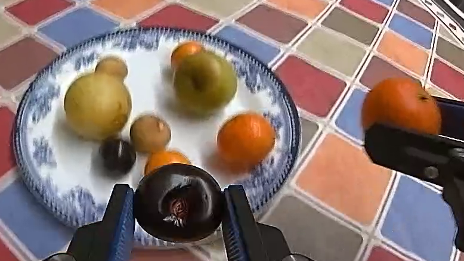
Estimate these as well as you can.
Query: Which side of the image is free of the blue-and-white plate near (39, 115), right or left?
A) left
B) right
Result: B
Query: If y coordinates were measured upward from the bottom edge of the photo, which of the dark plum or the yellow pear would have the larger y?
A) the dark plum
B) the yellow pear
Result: B
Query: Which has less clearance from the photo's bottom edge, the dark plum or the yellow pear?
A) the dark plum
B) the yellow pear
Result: A
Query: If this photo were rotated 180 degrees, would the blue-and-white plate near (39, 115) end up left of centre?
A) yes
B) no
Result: B
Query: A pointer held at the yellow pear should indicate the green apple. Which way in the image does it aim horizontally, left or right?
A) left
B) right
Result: B
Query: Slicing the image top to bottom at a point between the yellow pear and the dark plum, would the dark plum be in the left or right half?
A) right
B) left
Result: A
